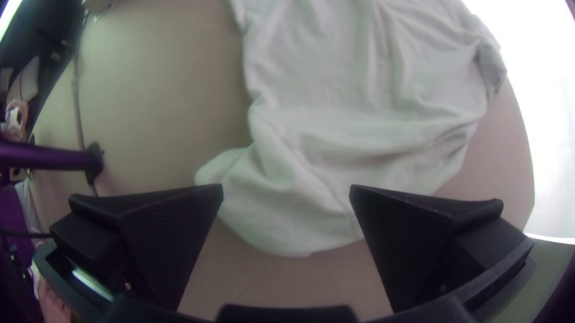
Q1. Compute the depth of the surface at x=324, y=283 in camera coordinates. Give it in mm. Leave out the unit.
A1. 185

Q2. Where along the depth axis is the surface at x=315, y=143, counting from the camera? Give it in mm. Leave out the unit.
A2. 181

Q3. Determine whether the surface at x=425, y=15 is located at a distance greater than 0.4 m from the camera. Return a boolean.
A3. False

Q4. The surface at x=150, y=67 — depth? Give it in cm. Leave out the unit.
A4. 21.1

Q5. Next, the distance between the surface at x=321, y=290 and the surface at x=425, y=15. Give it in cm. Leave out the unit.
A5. 41.3

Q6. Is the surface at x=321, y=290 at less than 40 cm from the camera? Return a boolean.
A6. True

